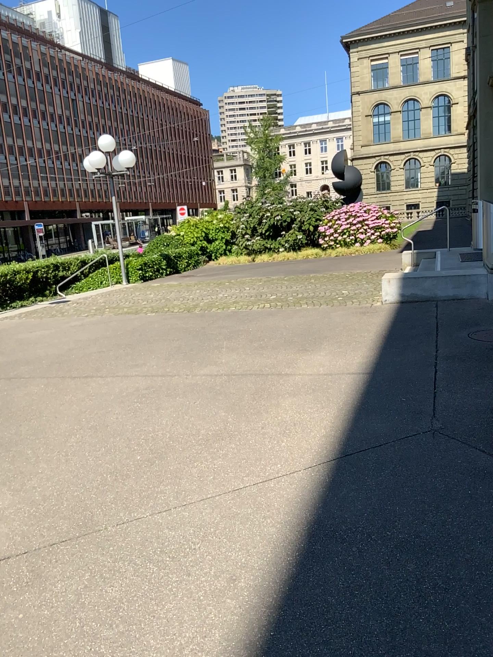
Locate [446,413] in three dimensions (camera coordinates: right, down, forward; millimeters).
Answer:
(1451, 662, 3947)

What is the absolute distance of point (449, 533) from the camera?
2.53 m

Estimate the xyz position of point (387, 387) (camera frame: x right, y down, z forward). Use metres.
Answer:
(1.20, 0.56, 4.63)

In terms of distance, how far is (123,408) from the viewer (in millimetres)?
4770

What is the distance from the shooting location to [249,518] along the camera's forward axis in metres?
2.84

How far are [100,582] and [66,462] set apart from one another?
1408 millimetres

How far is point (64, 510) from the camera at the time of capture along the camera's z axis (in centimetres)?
305

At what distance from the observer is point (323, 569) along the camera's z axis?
2.38m

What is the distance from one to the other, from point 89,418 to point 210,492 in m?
1.82

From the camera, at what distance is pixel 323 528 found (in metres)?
2.68

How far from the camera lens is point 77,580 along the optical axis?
2.46m

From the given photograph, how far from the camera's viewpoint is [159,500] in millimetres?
3078

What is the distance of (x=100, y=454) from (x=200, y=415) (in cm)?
91

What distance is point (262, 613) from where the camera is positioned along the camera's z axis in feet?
7.09

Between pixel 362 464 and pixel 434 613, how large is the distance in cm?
125

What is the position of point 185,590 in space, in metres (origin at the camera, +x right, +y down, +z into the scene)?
(-0.26, 1.15, 2.34)

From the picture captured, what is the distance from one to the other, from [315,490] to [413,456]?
27.3 inches

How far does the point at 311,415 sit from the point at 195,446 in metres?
0.94
